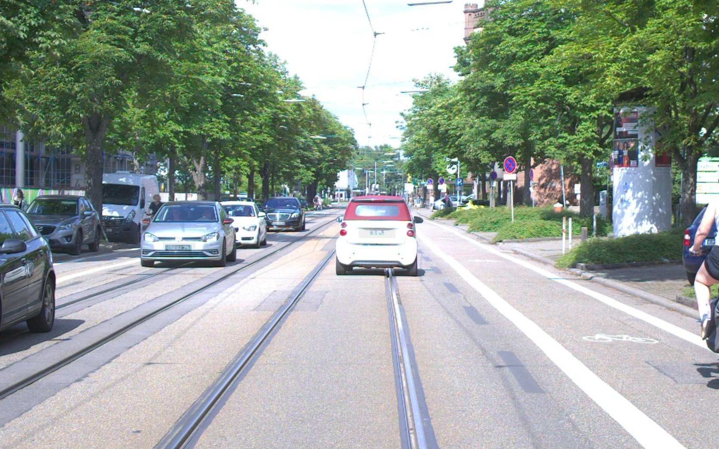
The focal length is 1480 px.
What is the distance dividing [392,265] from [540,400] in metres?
16.3

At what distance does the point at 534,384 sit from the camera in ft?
40.0

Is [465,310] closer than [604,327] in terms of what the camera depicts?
No

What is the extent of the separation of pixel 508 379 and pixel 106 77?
31061 mm

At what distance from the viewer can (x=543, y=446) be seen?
29.8 feet

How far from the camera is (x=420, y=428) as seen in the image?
9848 mm

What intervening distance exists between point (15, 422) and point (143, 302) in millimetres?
10605

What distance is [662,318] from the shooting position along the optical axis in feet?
63.5

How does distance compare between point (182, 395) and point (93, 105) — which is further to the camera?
point (93, 105)

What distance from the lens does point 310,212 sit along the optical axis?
6450 cm

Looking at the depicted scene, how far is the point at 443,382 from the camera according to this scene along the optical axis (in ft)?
40.1

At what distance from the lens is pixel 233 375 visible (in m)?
12.6

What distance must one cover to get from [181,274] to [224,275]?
0.83m

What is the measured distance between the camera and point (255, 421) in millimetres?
9981

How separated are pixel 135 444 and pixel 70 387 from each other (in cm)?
280

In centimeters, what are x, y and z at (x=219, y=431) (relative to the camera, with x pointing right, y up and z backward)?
(-90, -133, -953)

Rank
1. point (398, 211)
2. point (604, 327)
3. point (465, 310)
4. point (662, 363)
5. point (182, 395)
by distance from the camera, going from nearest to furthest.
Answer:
point (182, 395), point (662, 363), point (604, 327), point (465, 310), point (398, 211)

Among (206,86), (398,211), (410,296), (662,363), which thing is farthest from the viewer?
(206,86)

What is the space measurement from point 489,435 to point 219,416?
2.01m

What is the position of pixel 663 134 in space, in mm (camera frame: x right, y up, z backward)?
(7914, 2327, -38442)

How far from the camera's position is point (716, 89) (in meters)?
32.9

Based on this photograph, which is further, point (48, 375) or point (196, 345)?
point (196, 345)

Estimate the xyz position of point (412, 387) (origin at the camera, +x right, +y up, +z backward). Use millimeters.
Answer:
(433, -1312, -11992)
